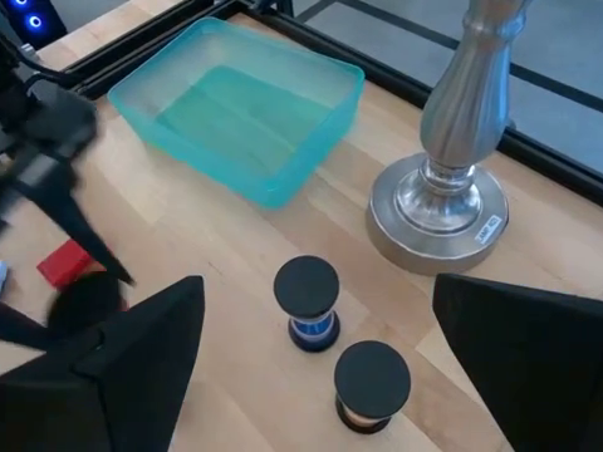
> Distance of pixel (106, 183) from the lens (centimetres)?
About 48.6 centimetres from the camera.
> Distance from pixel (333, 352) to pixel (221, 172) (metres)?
Around 0.219 metres, point to point.
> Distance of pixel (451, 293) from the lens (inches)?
About 3.9 inches from the camera.
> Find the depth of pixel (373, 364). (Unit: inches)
Close to 10.2 inches.
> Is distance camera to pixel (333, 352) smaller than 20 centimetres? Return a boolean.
False
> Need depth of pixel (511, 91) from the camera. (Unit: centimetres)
168.0 centimetres from the camera.
